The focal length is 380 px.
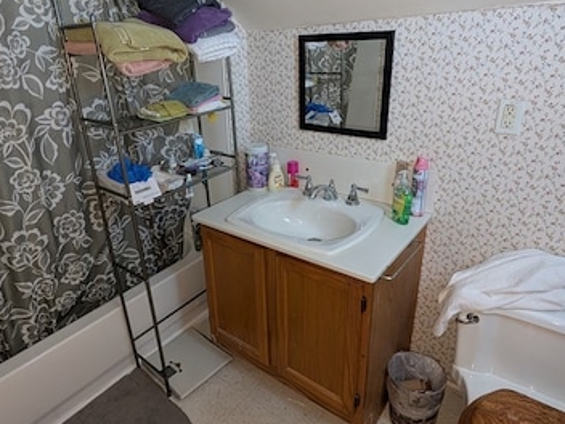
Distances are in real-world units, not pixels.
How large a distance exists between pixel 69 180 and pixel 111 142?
0.23m

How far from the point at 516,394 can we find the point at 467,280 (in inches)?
13.9

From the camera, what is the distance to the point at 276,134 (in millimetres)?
1903

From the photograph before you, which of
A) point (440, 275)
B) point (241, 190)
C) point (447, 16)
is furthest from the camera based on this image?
point (241, 190)

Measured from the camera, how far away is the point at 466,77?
1376 millimetres

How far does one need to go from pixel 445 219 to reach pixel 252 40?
1.17 metres

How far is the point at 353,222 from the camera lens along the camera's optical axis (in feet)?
5.18

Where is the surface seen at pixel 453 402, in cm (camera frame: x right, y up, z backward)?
(73, -81, -181)

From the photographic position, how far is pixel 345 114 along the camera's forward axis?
1.66 metres

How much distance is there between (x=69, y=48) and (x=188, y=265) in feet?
3.81

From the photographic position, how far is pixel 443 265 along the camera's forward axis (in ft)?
5.47

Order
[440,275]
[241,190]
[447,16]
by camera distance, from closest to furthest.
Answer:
[447,16] → [440,275] → [241,190]

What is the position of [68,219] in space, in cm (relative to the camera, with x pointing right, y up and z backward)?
(-88, -2, -150)

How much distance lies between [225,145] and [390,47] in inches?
36.4

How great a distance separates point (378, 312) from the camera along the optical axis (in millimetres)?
1356

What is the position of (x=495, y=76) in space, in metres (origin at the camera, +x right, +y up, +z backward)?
(0.70, 0.46, -1.33)

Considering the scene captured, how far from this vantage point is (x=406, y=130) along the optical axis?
1557 mm

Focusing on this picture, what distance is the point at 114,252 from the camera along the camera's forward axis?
171 cm

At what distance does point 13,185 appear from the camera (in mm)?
1290

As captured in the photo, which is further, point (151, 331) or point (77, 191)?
point (151, 331)

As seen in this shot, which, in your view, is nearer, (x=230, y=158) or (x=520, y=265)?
(x=520, y=265)

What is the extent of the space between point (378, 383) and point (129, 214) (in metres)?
1.27

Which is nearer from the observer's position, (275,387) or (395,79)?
(395,79)
